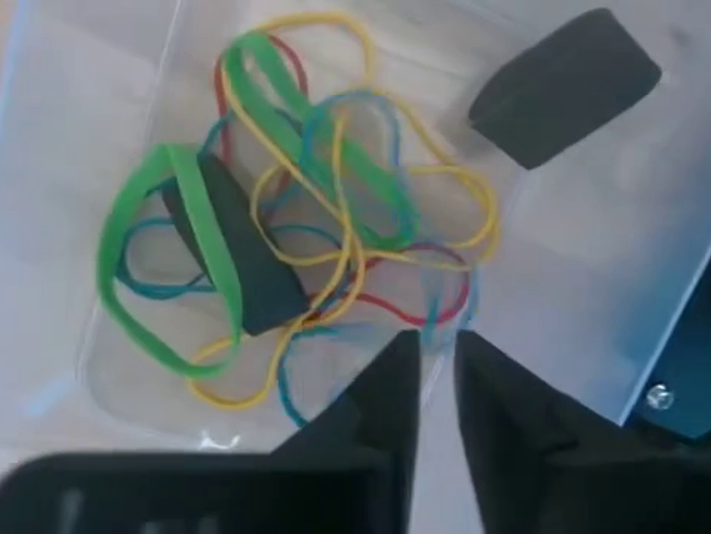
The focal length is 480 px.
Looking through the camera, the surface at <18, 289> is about 0.165m away.
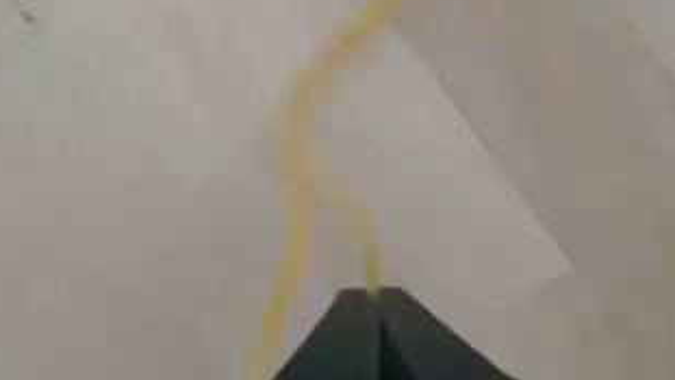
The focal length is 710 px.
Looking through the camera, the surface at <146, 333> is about 0.173m away.
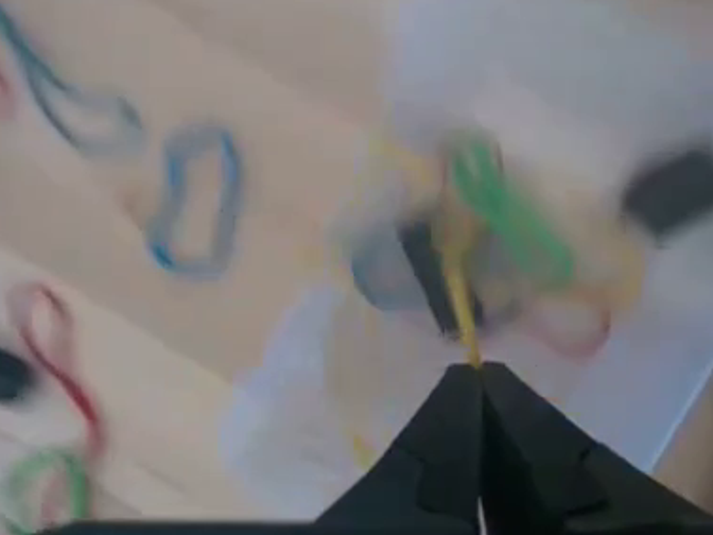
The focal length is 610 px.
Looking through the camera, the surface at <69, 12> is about 0.291m away.
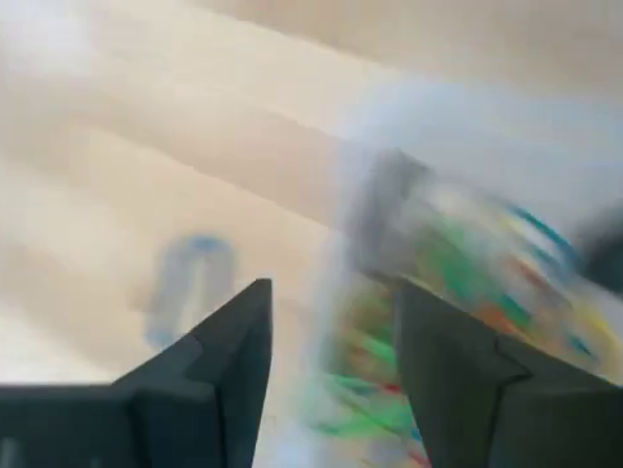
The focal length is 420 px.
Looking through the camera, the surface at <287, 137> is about 0.229m away.
